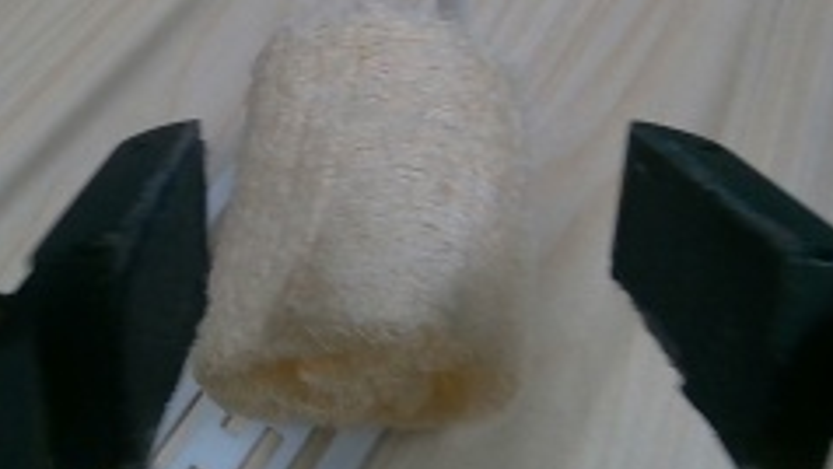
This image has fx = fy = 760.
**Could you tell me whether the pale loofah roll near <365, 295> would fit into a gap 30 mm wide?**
nope

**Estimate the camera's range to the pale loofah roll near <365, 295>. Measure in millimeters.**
127 mm

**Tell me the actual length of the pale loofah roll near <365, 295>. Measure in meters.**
0.082 m

